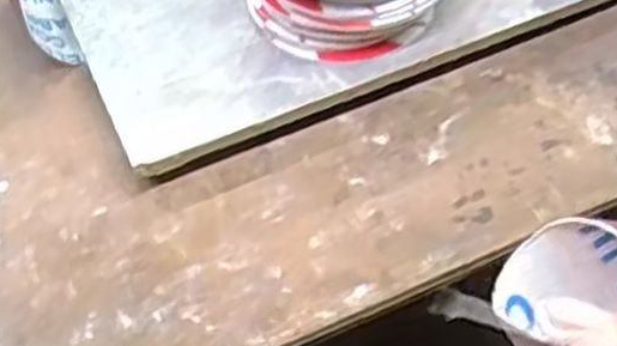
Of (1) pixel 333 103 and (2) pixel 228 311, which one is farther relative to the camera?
(1) pixel 333 103

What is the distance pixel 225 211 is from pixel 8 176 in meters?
0.122

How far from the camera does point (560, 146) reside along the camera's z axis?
1.589ft

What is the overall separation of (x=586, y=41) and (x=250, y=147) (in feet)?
0.646

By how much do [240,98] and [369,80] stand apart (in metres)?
0.070

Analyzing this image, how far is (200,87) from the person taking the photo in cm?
51.0

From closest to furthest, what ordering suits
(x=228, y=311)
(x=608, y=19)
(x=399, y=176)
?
(x=228, y=311) < (x=399, y=176) < (x=608, y=19)

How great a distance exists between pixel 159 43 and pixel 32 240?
0.438ft

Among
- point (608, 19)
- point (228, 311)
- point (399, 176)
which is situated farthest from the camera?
point (608, 19)

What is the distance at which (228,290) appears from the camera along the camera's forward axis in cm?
44.6

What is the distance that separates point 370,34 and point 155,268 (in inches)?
6.48

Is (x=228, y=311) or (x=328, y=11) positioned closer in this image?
(x=228, y=311)

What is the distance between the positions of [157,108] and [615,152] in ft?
0.780

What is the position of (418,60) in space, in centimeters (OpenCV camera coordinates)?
(5.9, -6.1, 50.8)

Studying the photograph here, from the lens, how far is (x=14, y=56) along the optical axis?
56.5cm

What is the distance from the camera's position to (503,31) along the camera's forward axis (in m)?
0.518

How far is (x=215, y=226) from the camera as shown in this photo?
47.3 cm

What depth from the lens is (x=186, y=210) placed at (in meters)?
0.481

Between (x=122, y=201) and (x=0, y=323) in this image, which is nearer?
(x=0, y=323)

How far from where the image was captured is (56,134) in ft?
1.718

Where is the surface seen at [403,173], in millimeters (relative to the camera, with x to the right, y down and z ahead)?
(48, 0, 483)

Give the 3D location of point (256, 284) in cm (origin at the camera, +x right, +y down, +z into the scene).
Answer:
(-2.4, 5.3, 44.6)

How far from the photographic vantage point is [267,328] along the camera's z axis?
1.406 feet
